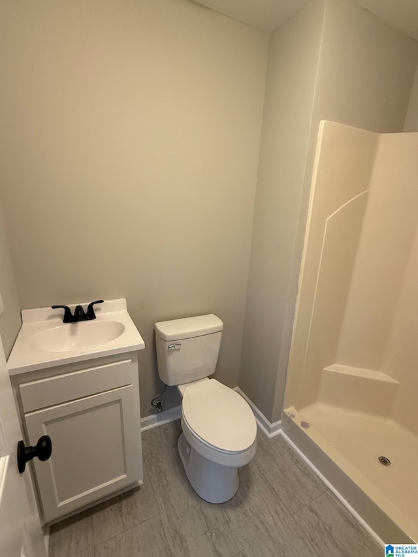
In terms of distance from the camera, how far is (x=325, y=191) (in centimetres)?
141

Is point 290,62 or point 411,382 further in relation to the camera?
point 411,382

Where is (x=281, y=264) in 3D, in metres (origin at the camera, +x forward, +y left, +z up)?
(1.53, -0.42, 0.08)

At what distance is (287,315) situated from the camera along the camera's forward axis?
1545 mm

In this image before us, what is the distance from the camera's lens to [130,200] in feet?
4.52

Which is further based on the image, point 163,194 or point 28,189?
point 163,194

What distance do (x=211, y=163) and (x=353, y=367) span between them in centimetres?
165

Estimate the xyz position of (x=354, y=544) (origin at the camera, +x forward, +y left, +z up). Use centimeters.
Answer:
(119, -66, -120)

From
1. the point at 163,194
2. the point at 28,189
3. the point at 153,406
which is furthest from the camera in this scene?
the point at 153,406

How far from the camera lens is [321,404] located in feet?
6.15

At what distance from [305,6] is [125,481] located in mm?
2442

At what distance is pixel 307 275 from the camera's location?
1.51 m

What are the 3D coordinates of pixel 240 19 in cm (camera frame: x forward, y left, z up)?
(137, -16, 134)

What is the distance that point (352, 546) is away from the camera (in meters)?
1.18

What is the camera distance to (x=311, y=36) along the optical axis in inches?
48.6

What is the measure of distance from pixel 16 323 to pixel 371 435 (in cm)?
213

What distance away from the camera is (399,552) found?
112 cm

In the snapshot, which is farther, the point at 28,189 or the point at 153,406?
the point at 153,406

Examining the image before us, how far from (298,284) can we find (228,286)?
473mm

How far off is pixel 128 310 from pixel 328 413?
1525 mm

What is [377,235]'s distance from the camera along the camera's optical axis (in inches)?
63.7

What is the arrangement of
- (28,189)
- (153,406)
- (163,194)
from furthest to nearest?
(153,406)
(163,194)
(28,189)

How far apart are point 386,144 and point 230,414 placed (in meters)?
1.70
